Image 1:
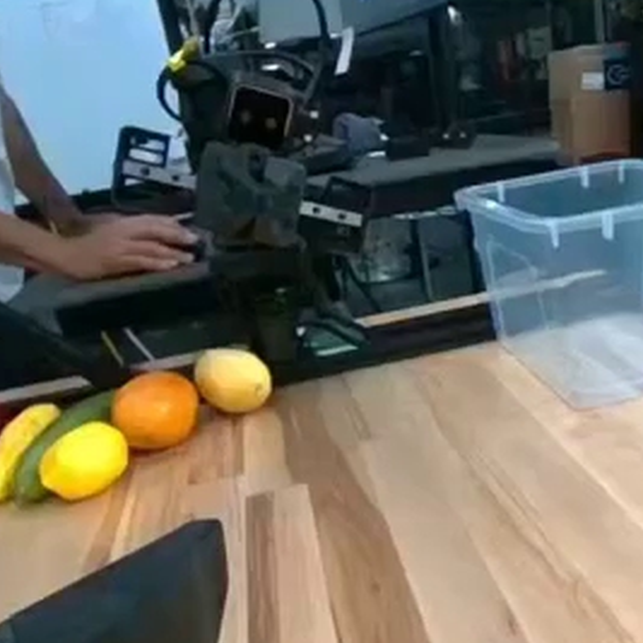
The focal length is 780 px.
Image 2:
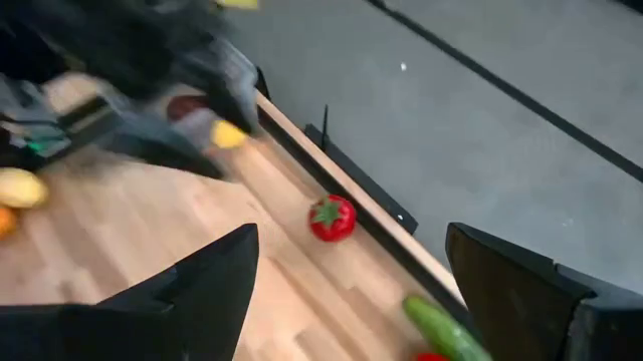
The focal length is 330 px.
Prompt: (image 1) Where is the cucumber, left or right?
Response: left

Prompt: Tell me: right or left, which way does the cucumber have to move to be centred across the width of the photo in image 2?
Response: left

